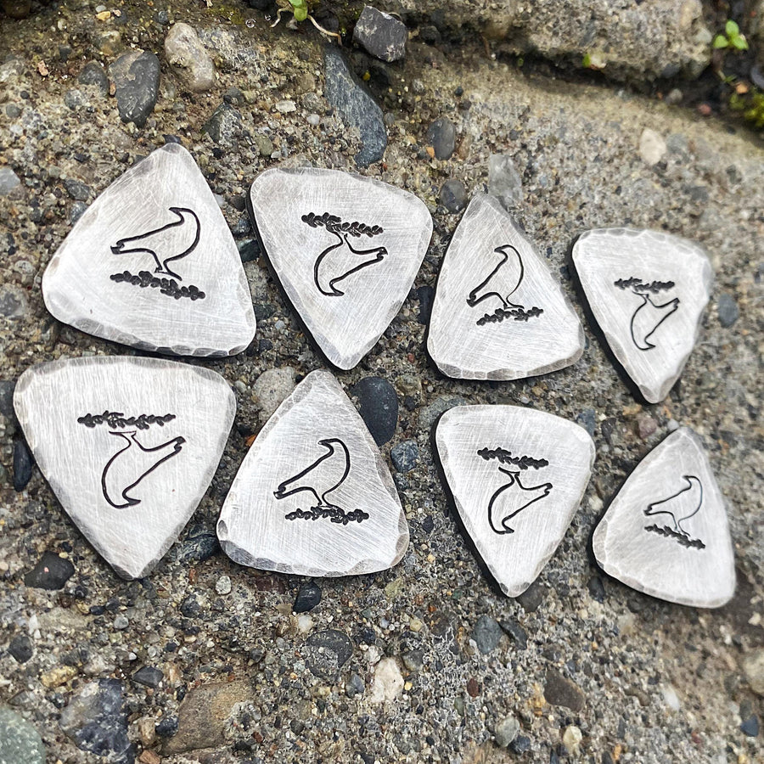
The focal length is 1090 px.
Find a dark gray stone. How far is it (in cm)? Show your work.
Pixel: (355, 106)
Opposite edges: (327, 47), (379, 159)
Size in the image = √((379 − 327)² + (159 − 47)²) = 123 px
Physical size ≈ 1.8 cm
Distance from the camera = focal length × physical size ÷ size in the image = 1090 × 1.8 ÷ 123 = 16.0 cm
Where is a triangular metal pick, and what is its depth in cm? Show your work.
Pixel: (126, 446)
Opposite edges: (75, 360), (176, 536)
Size in the image = √((176 − 75)² + (536 − 360)²) = 203 px
Physical size ≈ 2.6 cm
Distance from the camera = focal length × physical size ÷ size in the image = 1090 × 2.6 ÷ 203 = 14.0 cm
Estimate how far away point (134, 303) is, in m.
0.141
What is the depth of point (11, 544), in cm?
13.7
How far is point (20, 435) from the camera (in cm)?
13.8
